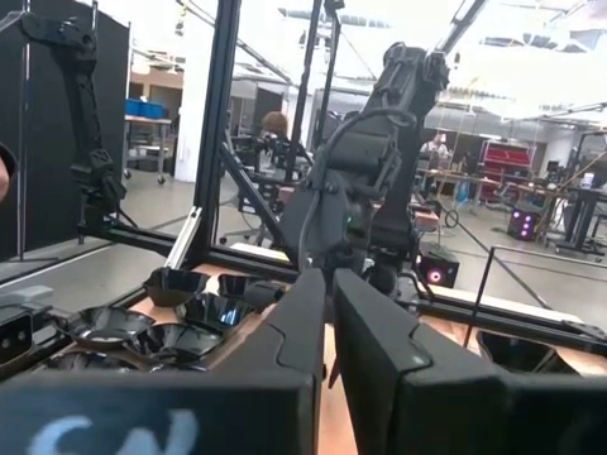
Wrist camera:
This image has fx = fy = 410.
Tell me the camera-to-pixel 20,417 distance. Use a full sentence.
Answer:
Seen from the camera, pixel 20,417 lies at a depth of 3.5 centimetres.
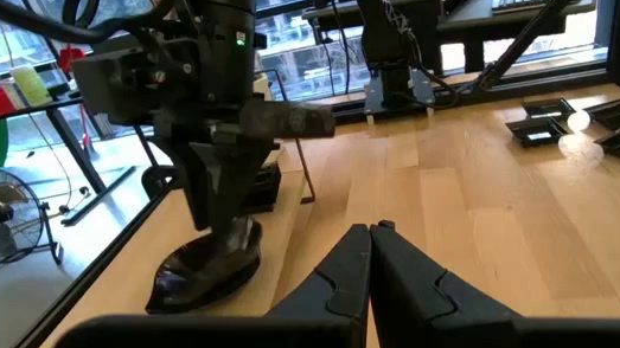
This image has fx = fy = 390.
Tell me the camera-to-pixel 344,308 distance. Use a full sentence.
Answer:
Seen from the camera, pixel 344,308 lies at a depth of 6.0 centimetres.
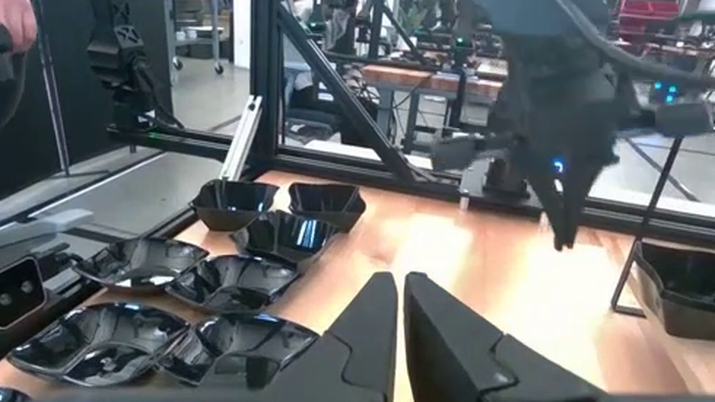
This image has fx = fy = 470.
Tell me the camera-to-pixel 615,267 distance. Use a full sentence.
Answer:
Seen from the camera, pixel 615,267 lies at a depth of 52.9 centimetres.
